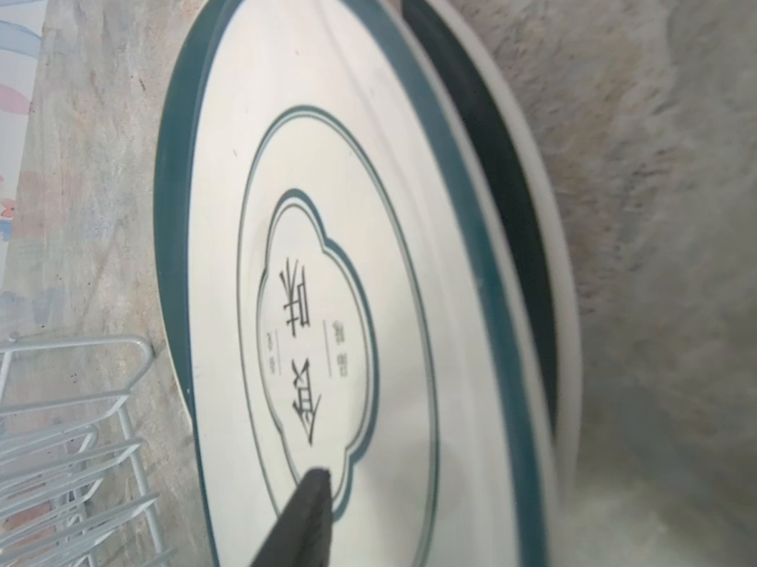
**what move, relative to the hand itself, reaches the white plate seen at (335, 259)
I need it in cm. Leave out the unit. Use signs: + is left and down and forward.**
[1.5, -2.5, 4.3]

